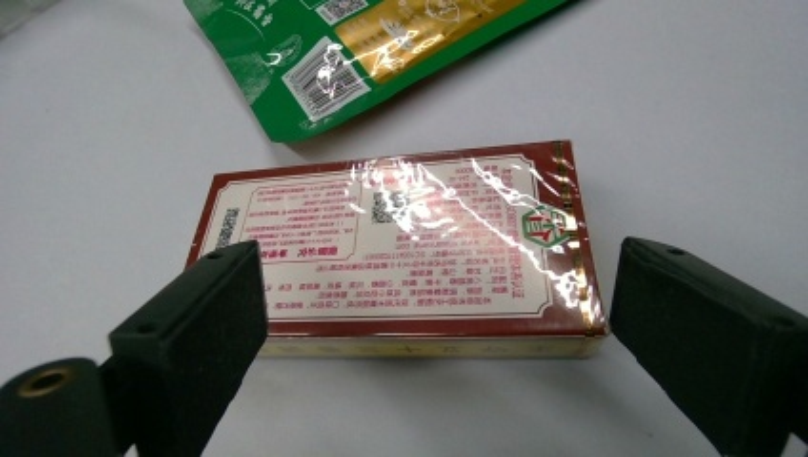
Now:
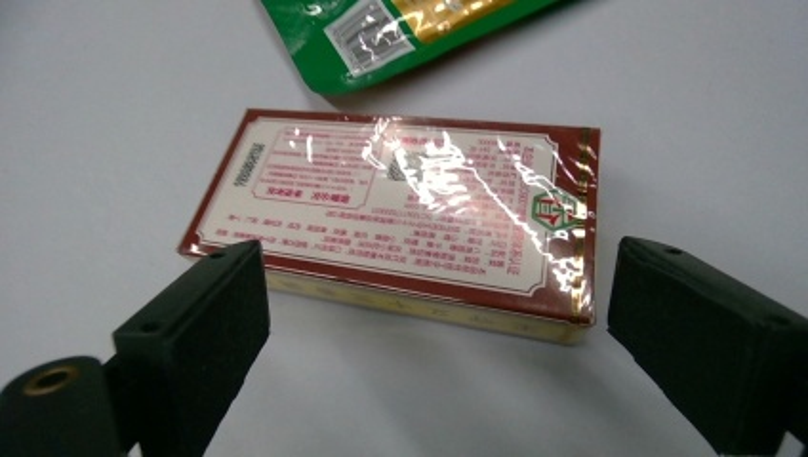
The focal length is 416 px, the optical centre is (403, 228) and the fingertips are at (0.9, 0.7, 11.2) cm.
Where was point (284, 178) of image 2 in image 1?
[266, 239]
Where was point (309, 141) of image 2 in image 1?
[285, 198]
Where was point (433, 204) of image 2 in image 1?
[424, 241]
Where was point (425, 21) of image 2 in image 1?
[380, 62]
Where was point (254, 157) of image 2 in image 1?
[230, 223]
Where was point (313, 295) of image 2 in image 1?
[315, 355]
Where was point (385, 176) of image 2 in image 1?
[370, 220]
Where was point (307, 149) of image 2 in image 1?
[284, 206]
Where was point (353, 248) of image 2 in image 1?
[351, 300]
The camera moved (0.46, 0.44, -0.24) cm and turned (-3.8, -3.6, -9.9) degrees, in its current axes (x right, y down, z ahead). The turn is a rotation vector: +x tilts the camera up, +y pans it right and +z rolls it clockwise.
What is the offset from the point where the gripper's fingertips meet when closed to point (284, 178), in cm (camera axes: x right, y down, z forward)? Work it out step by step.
Match in image 1: (266, 239)
Lens distortion: small
With the camera's turn undone = (266, 239) rotated by (3.8, 3.6, 9.9) degrees = (297, 190)
Shift in x = 297 - 284 = 13 px
Pixels from centre = 297 - 403 = -106 px
Depth = (focal length * move right - pixels from centre * move ahead) / shift = (416 * 0.46 - (-106) * (-0.24)) / 13 = (191.36 - 25.44) / 13 = 165.92 / 13 = 12.8 cm
Right of the camera = (x - centre x) * depth / focal length = (284 - 403) * 12.8 / 416 = -3.7 cm
Down from the camera = (y - centre y) * depth / focal length = (178 - 228) * 12.8 / 416 = -1.5 cm
Offset = (right, down, depth) - fingertips = (-3.7, -1.5, 12.8) - (0.9, 0.7, 11.2) = (-4.6, -2.2, 1.6) cm
Between the fingers? no
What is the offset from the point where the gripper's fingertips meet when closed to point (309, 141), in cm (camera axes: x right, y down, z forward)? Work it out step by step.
Match in image 1: (285, 198)
Lens distortion: small
With the camera's turn undone = (285, 198) rotated by (3.8, 3.6, 9.9) degrees = (321, 153)
Shift in x = 321 - 309 = 12 px
Pixels from centre = 321 - 403 = -82 px
Depth = (focal length * move right - pixels from centre * move ahead) / shift = (416 * 0.46 - (-82) * (-0.24)) / 12 = (191.36 - 19.68) / 12 = 171.68 / 12 = 14.3 cm
Right of the camera = (x - centre x) * depth / focal length = (309 - 403) * 14.3 / 416 = -3.2 cm
Down from the camera = (y - centre y) * depth / focal length = (141 - 228) * 14.3 / 416 = -3.0 cm
Offset = (right, down, depth) - fingertips = (-3.2, -3.0, 14.3) - (0.9, 0.7, 11.2) = (-4.1, -3.7, 3.1) cm
Between the fingers? no
